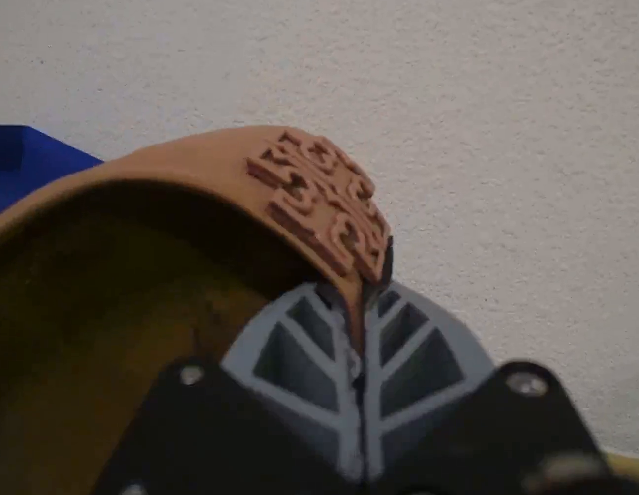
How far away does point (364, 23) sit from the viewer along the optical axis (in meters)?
0.259

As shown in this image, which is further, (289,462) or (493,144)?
(493,144)

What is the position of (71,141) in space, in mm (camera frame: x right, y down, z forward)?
(-180, -72, 336)

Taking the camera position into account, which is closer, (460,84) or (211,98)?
(460,84)

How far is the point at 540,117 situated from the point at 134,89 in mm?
259

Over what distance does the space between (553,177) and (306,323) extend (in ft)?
0.691

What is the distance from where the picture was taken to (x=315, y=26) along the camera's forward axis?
0.267m

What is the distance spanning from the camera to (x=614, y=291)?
0.259m

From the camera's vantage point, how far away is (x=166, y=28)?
0.294m

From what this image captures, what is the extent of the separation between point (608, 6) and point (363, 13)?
0.137 metres

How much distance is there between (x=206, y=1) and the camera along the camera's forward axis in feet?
0.925

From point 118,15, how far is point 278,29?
0.388 ft

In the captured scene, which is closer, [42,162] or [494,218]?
[494,218]

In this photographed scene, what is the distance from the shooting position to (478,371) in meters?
0.075

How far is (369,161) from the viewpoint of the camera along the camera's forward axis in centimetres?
27.9

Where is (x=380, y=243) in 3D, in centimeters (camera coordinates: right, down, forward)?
(1.5, -0.1, 12.3)

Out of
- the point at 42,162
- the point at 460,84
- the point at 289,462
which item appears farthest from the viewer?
the point at 42,162

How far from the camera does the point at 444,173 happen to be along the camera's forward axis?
268 millimetres

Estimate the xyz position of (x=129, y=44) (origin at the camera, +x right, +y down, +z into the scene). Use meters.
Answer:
(-0.130, -0.133, 0.305)

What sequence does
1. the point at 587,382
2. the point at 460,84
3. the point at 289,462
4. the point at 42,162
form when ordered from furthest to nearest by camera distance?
the point at 42,162, the point at 587,382, the point at 460,84, the point at 289,462

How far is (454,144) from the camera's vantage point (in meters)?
0.263

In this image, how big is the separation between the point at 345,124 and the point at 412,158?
45 mm

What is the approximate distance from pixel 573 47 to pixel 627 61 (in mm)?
30
